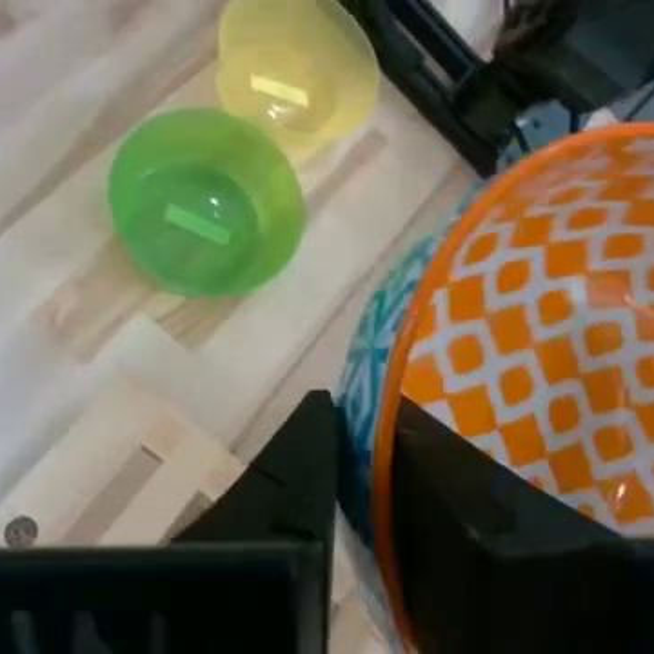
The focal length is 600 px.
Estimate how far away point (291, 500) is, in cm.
6.7
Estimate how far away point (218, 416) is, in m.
0.374
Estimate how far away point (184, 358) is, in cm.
37.4
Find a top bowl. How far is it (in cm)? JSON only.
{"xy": [298, 82], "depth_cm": 43.2}
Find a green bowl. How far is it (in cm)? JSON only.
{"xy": [204, 188], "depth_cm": 40.1}
